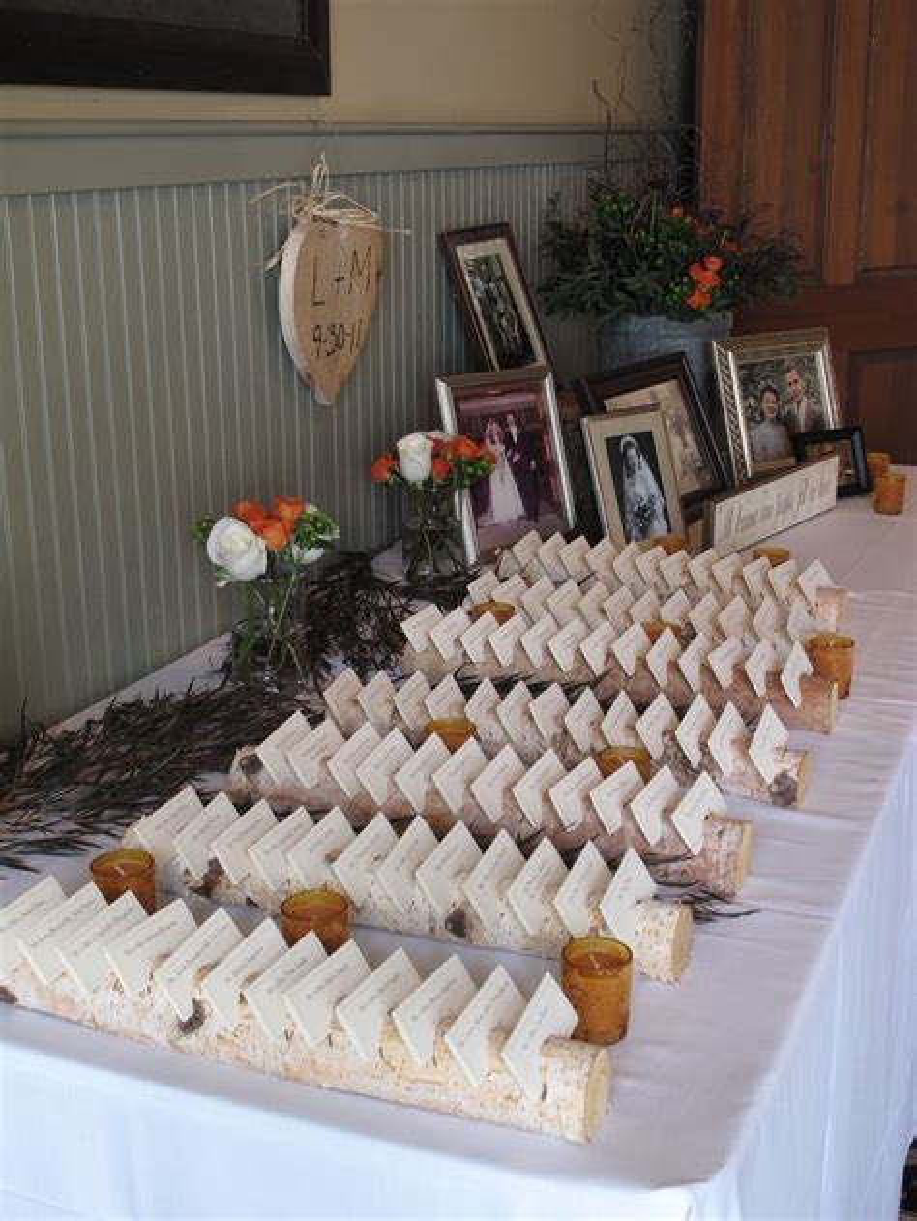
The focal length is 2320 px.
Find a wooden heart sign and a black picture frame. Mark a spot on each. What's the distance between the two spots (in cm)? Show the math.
Wooden heart sign: pixel (327, 298), depth ≈ 267.3 cm
Black picture frame: pixel (691, 407), depth ≈ 323.8 cm
Difference across the image ≈ 48.1 cm
Depth difference = 323.8 − 267.3 = 56.5 cm
Total distance = √(difference across the image² + depth difference²) = √(48.1² + 56.5²) = 74.2 cm
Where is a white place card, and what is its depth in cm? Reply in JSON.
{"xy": [536, 1034], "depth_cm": 176.0}
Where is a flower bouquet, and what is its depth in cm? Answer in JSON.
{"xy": [266, 577], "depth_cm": 242.3}
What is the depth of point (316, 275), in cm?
263.9
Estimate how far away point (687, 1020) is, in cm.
185.5
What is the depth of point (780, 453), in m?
3.333
